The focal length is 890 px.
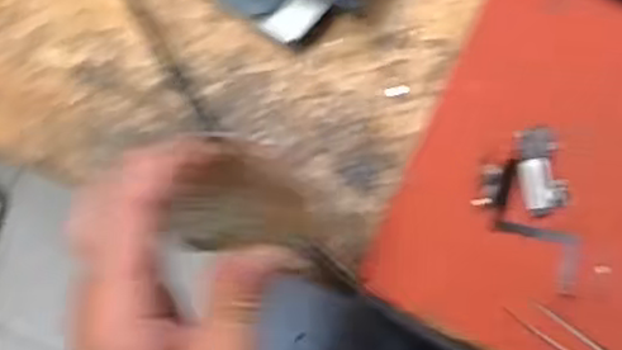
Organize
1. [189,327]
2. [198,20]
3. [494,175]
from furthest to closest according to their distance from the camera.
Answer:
[198,20]
[494,175]
[189,327]

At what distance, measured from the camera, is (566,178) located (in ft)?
1.262

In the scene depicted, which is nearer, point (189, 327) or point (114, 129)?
point (189, 327)

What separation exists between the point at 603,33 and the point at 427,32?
0.080m

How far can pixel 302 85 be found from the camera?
41.5 cm

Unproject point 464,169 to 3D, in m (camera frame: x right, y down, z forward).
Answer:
(0.067, -0.002, 0.390)

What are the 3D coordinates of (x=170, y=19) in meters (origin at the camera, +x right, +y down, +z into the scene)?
(-0.065, -0.072, 0.421)

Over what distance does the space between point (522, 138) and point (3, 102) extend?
23.6 centimetres

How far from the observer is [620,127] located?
383mm

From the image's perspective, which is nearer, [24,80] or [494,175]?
[494,175]

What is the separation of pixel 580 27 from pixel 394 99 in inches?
3.56

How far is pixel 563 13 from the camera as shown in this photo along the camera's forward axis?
1.293ft

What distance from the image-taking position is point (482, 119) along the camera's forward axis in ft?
1.284

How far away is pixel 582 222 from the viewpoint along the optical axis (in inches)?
14.98

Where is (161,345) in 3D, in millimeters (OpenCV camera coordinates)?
(-50, 57, 308)

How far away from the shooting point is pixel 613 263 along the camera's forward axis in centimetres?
37.6

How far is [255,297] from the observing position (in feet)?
1.022

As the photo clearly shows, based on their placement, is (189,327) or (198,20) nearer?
(189,327)

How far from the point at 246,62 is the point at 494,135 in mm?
120

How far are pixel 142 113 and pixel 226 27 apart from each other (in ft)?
0.183

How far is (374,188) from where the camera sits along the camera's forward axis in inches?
15.85

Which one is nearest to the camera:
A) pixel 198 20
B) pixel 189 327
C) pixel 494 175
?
pixel 189 327

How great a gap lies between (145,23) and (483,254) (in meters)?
0.187
